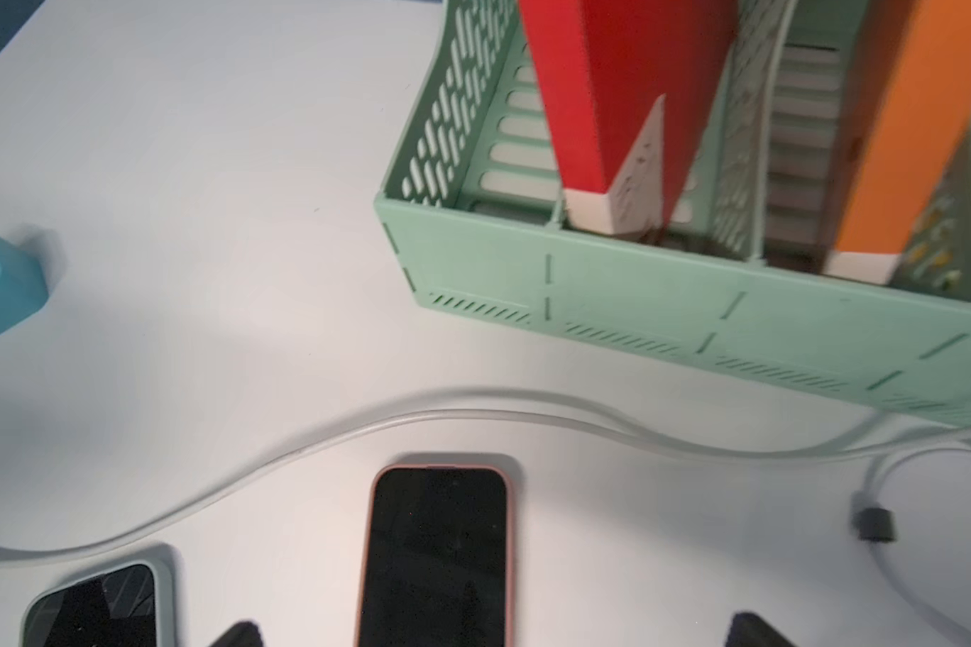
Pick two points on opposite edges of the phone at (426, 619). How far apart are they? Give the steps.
Physical size: about 7.4 cm
Edge pixels: (358, 618), (510, 621)
Size in the image = sqrt((510 - 358)^2 + (621 - 618)^2) = 152 px
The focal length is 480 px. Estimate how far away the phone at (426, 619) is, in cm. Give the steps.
Depth = focal length * physical size / size in the image = 480 * 7.4 / 152 = 23.4 cm
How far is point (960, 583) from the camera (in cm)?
21.8
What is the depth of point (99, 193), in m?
0.362
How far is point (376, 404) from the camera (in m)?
0.277
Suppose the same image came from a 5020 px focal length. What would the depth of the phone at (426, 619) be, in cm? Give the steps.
Depth = focal length * physical size / size in the image = 5020 * 7.4 / 152 = 244.4 cm
